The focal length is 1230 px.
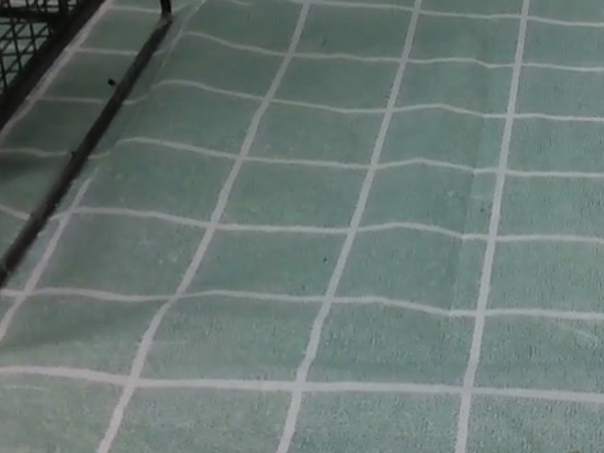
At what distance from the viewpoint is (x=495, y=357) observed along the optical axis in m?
0.353

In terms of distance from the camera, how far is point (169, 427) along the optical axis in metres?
0.350

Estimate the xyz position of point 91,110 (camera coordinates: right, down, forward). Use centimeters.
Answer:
(-8.0, -4.5, 50.2)

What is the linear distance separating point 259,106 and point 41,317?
13.3 centimetres

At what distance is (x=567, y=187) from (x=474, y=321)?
78 mm

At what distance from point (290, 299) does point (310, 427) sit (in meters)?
0.057

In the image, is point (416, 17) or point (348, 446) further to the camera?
point (416, 17)

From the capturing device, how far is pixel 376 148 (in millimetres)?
454

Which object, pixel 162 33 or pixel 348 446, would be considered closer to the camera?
pixel 348 446

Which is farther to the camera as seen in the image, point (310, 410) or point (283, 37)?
point (283, 37)

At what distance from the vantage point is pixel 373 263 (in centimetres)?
39.7

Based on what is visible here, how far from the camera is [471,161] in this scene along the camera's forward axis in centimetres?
43.9

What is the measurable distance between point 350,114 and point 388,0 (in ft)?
0.319

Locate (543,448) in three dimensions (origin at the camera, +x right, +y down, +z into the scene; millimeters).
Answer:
(63, 59, 320)

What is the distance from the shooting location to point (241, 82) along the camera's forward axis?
1.666 feet

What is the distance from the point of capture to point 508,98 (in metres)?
0.473

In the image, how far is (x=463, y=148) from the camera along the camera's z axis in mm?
446

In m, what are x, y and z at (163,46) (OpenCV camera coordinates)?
(-0.057, -0.076, 0.542)

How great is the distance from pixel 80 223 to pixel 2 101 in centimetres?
4.7

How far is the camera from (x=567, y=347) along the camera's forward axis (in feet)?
1.152

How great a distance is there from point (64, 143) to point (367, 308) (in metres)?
0.160
